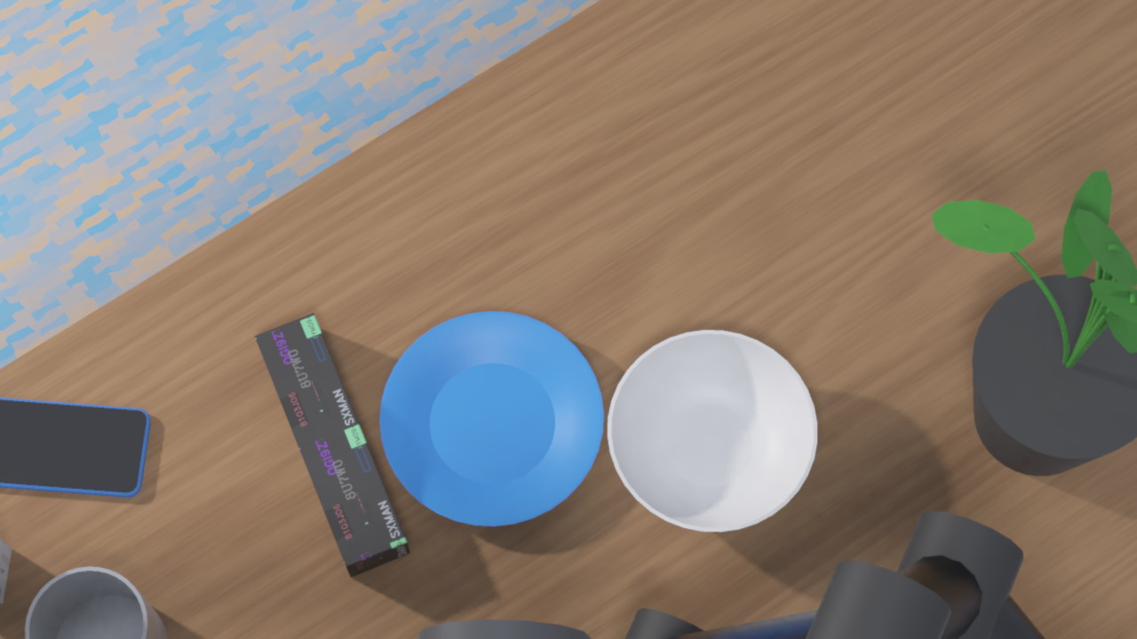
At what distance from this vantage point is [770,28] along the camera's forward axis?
1964mm

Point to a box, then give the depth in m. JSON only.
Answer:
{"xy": [332, 445], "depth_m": 1.808}

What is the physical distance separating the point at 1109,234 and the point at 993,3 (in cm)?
53.0

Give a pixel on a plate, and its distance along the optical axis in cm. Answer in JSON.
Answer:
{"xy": [491, 418], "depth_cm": 185.0}

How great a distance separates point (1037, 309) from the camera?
1.745 meters

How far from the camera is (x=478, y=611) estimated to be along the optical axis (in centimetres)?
180.4

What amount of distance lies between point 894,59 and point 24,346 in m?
1.269

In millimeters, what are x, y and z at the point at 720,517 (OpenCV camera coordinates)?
(118, 154, 1803)

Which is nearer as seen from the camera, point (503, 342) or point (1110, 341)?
point (1110, 341)

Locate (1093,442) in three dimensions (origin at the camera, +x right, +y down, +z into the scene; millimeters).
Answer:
(385, 90, 1711)

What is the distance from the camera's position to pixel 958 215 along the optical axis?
65.36 inches

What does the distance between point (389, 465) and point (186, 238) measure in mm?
1060

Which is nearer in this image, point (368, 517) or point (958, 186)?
point (368, 517)

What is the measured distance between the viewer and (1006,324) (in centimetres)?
174.1

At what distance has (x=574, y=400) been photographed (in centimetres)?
184.7

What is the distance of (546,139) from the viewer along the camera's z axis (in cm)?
193.2

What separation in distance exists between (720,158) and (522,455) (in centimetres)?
30.3

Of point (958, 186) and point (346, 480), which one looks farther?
point (958, 186)

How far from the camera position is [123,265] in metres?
2.818
